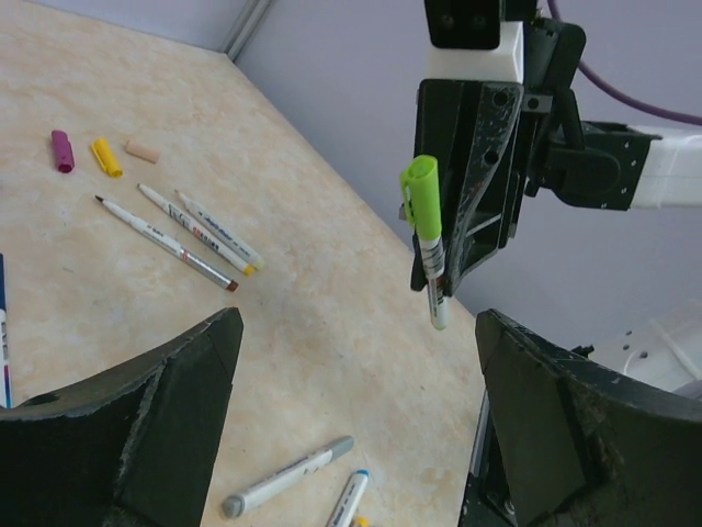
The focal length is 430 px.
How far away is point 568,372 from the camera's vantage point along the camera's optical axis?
0.288ft

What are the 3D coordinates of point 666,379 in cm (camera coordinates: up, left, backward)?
(-10.8, -29.0, -39.7)

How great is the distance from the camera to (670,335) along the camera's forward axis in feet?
1.33

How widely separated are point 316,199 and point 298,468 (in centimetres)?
41.0

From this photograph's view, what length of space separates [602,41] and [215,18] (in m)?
0.63

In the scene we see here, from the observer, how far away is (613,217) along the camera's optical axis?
67.7 centimetres

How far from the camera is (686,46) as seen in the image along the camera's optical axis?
591 mm

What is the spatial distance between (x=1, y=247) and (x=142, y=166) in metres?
0.17

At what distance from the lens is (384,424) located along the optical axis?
0.41 meters

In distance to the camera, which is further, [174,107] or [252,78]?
[252,78]

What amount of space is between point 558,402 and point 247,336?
311 mm

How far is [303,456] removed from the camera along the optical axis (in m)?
0.32

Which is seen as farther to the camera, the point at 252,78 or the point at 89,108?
the point at 252,78

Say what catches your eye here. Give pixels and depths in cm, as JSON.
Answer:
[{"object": "grey-ended pen", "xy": [289, 477], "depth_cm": 29.2}]

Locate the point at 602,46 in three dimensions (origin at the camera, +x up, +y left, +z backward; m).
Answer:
(0.320, -0.363, -0.624)

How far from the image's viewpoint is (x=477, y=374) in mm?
604

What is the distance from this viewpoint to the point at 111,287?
12.11 inches

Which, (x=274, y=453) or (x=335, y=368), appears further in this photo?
(x=335, y=368)
